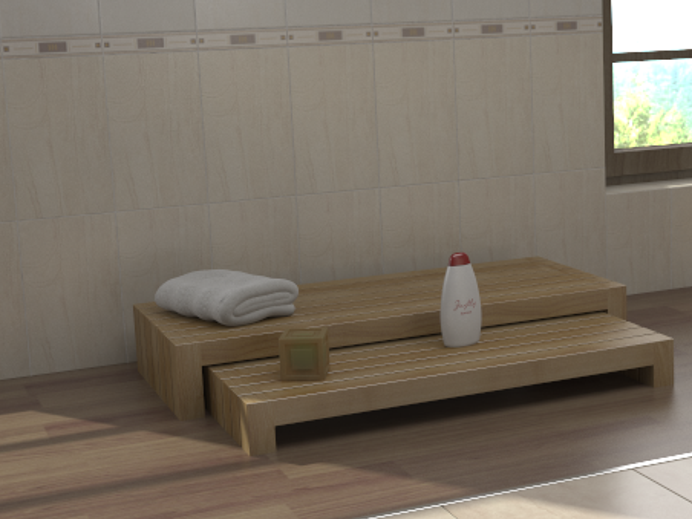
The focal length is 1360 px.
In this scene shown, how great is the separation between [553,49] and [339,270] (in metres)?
1.13

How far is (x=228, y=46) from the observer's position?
14.8ft

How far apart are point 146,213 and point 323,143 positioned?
25.3 inches

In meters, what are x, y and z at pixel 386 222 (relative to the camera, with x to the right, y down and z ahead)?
(0.14, -0.13, 4.79)

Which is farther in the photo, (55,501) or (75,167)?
(75,167)

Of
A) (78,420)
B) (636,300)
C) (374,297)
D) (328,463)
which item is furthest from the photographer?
(636,300)

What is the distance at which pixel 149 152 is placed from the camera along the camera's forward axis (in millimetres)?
4473

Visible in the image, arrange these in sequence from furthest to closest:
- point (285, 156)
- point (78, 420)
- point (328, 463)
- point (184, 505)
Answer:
point (285, 156), point (78, 420), point (328, 463), point (184, 505)

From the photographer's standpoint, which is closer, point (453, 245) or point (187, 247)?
point (187, 247)

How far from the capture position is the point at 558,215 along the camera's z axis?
5006 millimetres

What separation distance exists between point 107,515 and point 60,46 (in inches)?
68.4

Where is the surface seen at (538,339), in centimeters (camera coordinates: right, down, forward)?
(57, 24, 399)

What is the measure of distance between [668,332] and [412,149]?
1096 millimetres

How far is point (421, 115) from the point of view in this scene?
4767 millimetres

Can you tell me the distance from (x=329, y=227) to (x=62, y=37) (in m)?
1.08

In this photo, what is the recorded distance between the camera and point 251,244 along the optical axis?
464 cm

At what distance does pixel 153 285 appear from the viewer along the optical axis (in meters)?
4.55

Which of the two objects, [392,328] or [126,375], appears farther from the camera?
[126,375]

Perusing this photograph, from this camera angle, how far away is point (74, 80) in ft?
14.3

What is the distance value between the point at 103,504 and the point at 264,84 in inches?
69.8

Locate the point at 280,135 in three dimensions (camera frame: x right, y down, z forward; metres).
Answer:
(-0.22, -0.42, 4.61)

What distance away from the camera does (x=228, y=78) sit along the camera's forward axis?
4523 millimetres

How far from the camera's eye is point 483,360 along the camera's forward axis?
3.79 m
